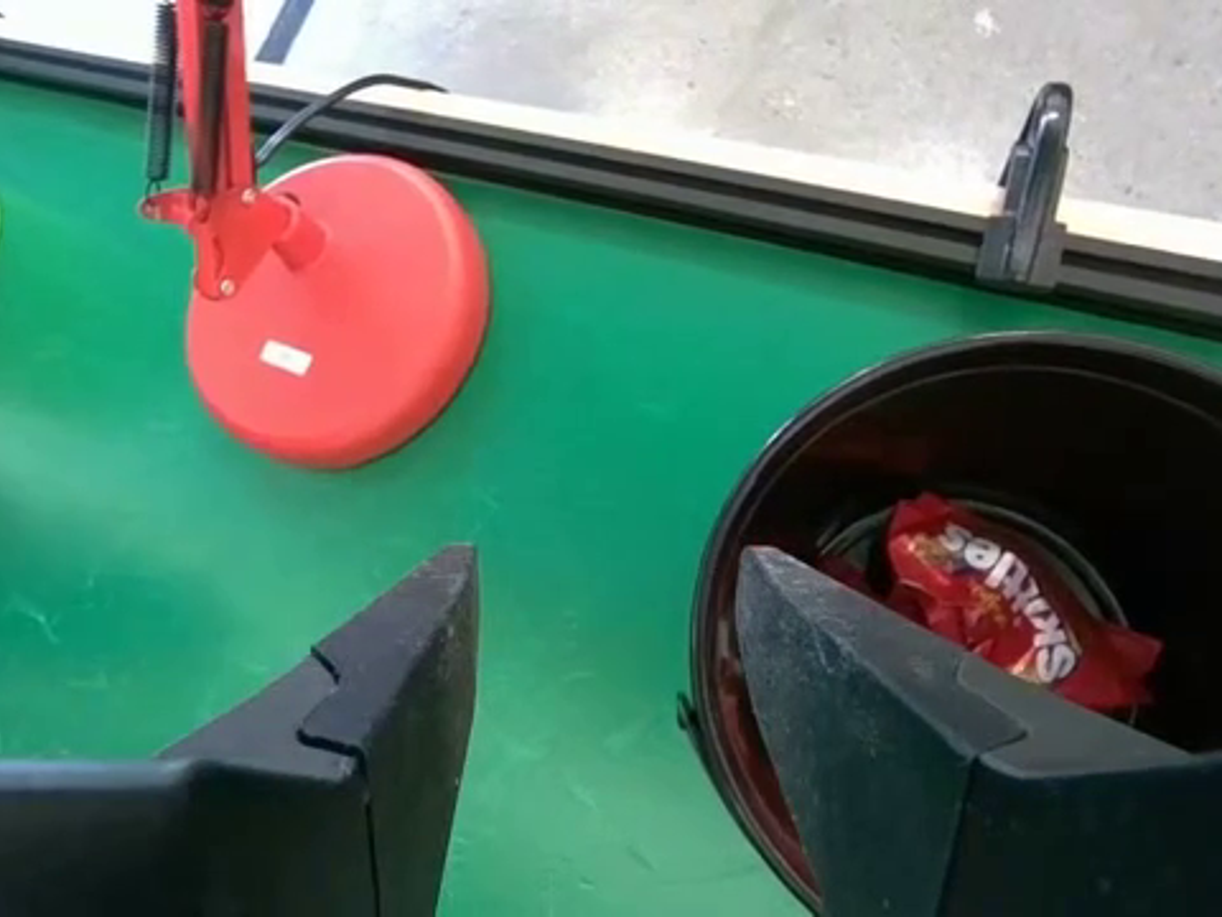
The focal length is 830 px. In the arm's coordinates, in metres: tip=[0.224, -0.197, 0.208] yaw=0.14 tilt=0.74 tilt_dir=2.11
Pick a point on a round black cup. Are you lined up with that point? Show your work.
Round black cup: pixel (1083, 431)
Where the gripper would land if lowered vertically: (780, 674)
Error right in the image ≈ 0.091 m
Error up in the image ≈ 0.058 m
Image right, in the arm's axes = (cos(yaw), sin(yaw)) = (cos(0.14), sin(0.14)) = (0.990, 0.140)
Image up, in the arm's axes = (-sin(yaw), cos(yaw)) = (-0.140, 0.990)
Move = error right * image right + error up * image up = 0.091 * (0.990, 0.140) + 0.058 * (-0.140, 0.990) = (0.082, 0.070) m
New position = tip + move = (0.224, -0.197) + (0.082, 0.070) = (0.306, -0.127) m
Distance to move = sqrt(0.082^2 + 0.070^2) = 0.108 m
Lined up (within 0.02 m)? 0.108 >= 0.02, so no
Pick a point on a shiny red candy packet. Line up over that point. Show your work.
Shiny red candy packet: pixel (981, 584)
Where the gripper would land if lowered vertically: (780, 674)
Error right in the image ≈ 0.064 m
Error up in the image ≈ 0.021 m
Image right, in the arm's axes = (cos(yaw), sin(yaw)) = (cos(0.14), sin(0.14)) = (0.990, 0.140)
Image up, in the arm's axes = (-sin(yaw), cos(yaw)) = (-0.140, 0.990)
Move = error right * image right + error up * image up = 0.064 * (0.990, 0.140) + 0.021 * (-0.140, 0.990) = (0.060, 0.030) m
New position = tip + move = (0.224, -0.197) + (0.060, 0.030) = (0.284, -0.167) m
Distance to move = sqrt(0.060^2 + 0.030^2) = 0.067 m
Already lined up (within 0.02 m)? 0.067 >= 0.02, so no
